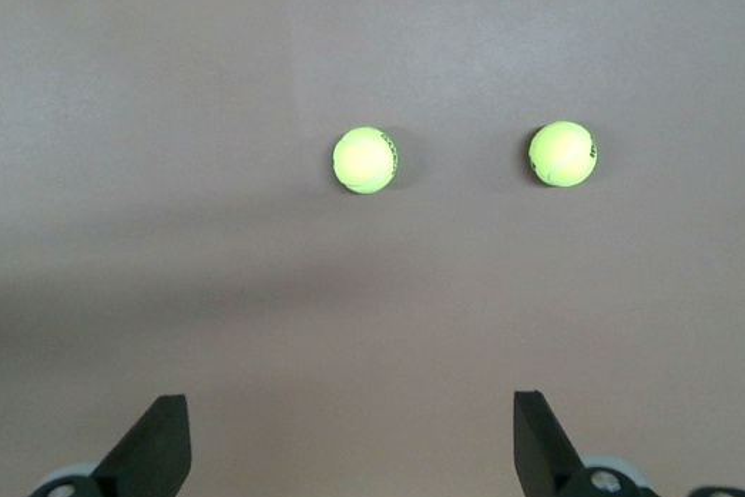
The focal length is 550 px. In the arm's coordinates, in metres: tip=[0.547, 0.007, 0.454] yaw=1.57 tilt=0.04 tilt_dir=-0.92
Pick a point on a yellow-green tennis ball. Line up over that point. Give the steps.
Yellow-green tennis ball: pixel (563, 148)
Where the gripper would land: (389, 196)
Error right in the picture ≈ 0.175 m
Error up in the picture ≈ 0.054 m
Picture right, in the arm's axes = (cos(yaw), sin(yaw)) = (cos(1.57), sin(1.57)) = (0.001, 1.000)
Picture up, in the arm's axes = (-sin(yaw), cos(yaw)) = (-1.000, 0.001)
Move = error right × picture right + error up × picture up = 0.175 × (0.001, 1.000) + 0.054 × (-1.000, 0.001) = (-0.054, 0.175) m
Target = tip + move = (0.547, 0.007) + (-0.054, 0.175) = (0.493, 0.182) m
Length of the move = √((-0.054)² + 0.175²) = 0.183 m
Already lined up (within 0.02 m)? 0.183 ≥ 0.02, so no
